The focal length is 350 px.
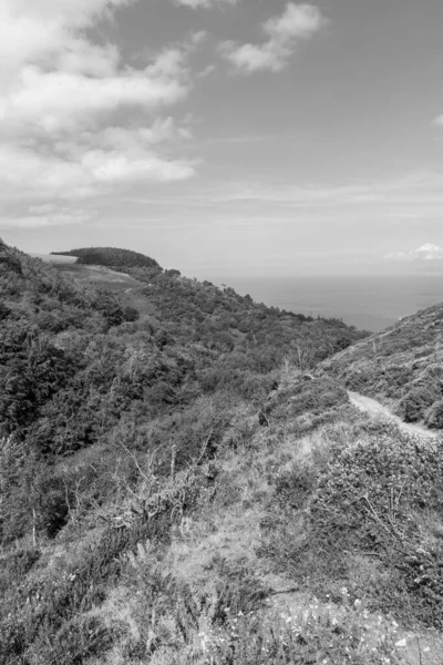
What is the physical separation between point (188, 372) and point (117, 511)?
154 feet

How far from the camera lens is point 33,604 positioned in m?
6.08

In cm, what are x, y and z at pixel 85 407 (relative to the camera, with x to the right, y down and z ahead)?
(-1495, 824, 3853)

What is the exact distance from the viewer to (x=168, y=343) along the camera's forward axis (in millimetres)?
70188

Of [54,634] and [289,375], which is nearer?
[54,634]

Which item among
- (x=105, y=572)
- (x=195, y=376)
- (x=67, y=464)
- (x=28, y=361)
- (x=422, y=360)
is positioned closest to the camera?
(x=105, y=572)

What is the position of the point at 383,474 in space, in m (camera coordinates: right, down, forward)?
(3.55, 3.11, 7.64)

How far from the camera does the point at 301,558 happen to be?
6.26m

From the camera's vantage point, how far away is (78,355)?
45938mm

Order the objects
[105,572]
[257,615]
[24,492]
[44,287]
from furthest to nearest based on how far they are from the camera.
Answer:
[44,287]
[24,492]
[105,572]
[257,615]

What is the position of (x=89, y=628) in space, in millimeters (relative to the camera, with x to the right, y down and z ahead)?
(-2119, 4744, 5598)

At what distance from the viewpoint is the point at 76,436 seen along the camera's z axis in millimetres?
34188

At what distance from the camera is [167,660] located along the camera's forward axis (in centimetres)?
475

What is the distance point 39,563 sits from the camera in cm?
945

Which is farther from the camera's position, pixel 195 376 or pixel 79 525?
pixel 195 376

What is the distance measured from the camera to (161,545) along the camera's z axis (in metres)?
7.93

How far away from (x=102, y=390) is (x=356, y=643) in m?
41.3

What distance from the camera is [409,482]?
712 cm

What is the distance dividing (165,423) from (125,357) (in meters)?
20.5

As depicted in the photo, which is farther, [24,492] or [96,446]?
[96,446]

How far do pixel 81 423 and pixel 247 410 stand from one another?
61.2 ft

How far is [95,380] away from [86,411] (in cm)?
545

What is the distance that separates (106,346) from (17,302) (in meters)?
18.6
